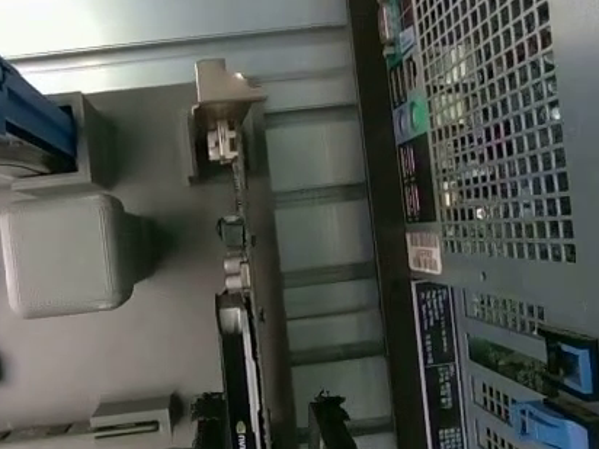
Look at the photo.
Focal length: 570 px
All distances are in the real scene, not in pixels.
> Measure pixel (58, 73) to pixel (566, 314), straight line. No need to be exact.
9in.
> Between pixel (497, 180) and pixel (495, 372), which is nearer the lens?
Pixel (497, 180).
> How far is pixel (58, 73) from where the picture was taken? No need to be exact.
11in.
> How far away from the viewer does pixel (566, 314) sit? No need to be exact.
6in.
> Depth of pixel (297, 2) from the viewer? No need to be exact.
11in.
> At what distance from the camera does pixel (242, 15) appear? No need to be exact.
11in.
